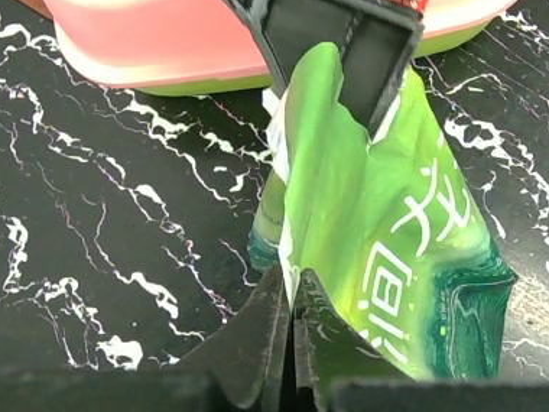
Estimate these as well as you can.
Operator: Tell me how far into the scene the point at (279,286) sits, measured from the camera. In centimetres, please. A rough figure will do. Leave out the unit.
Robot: 12
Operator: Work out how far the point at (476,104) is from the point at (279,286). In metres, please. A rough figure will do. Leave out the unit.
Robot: 0.35
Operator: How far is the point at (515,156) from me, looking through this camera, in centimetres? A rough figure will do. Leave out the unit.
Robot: 41
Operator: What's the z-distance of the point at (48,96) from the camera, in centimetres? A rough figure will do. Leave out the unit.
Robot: 52
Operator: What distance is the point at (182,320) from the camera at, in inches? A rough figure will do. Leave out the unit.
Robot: 17
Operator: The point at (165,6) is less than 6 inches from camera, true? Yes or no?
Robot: no
